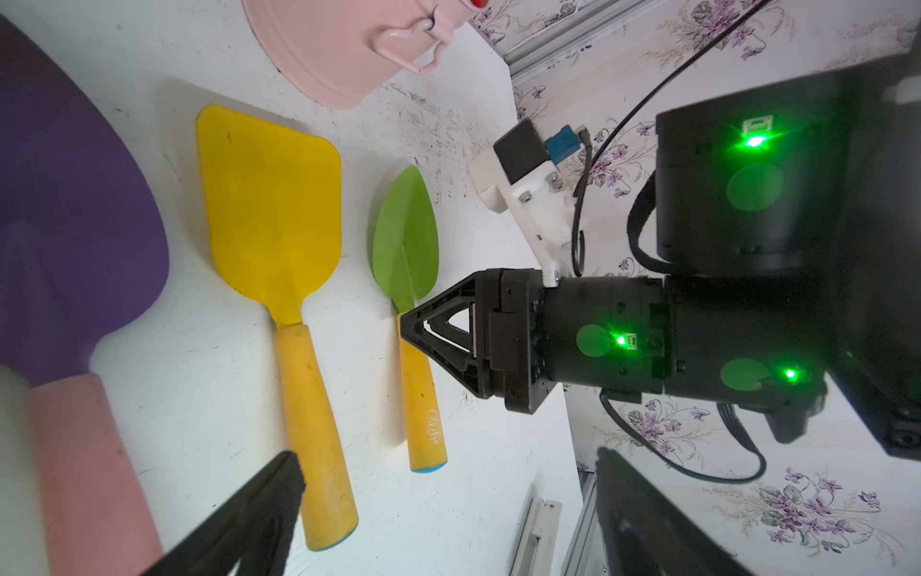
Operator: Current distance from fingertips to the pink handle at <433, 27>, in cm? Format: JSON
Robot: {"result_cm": 19.0}
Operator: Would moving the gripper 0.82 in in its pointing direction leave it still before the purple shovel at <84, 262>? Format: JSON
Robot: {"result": true}
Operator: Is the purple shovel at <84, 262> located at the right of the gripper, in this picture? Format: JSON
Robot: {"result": false}
